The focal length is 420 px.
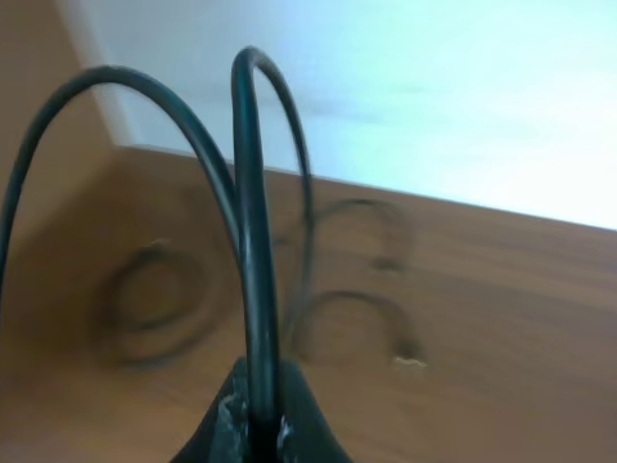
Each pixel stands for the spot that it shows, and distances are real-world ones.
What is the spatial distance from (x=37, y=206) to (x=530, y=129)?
0.709 metres

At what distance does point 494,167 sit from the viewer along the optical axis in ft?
1.964

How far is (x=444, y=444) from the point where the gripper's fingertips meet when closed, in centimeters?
37.2

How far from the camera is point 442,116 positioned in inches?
22.56

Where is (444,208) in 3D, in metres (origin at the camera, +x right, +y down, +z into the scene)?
(0.200, -0.033, 0.637)

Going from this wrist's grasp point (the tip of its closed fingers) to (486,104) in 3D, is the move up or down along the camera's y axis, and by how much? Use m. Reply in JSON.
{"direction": "up", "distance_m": 0.194}

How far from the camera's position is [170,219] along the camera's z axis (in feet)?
2.073

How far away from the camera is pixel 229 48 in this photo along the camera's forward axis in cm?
60.8

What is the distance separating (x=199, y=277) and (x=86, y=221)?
0.769 feet

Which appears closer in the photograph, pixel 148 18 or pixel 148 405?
pixel 148 405

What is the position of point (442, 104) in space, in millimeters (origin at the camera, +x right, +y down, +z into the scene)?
(175, -167, 564)

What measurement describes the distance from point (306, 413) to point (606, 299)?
57.0 centimetres

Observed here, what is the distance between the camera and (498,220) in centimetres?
61.6

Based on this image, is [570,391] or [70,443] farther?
[570,391]

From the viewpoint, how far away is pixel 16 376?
44.6 centimetres

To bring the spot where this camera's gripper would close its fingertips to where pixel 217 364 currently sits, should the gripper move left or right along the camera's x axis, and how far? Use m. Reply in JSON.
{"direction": "left", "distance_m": 0.093}

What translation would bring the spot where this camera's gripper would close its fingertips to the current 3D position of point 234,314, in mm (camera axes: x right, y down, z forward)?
(-83, 68, 412)

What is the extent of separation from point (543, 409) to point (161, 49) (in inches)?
27.20

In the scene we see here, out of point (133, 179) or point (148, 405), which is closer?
point (148, 405)

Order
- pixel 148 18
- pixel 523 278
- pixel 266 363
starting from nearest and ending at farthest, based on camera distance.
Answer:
pixel 266 363 → pixel 523 278 → pixel 148 18

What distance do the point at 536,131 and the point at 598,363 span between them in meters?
0.279

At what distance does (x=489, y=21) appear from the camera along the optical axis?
0.484 meters

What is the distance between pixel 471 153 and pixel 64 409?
1.944ft

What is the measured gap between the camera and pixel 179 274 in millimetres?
552

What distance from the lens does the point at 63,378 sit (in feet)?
1.459

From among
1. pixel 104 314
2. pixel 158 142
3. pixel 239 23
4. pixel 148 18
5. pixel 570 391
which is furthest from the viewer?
pixel 158 142

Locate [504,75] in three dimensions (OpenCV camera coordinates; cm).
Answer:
(23.3, -18.7, 51.6)
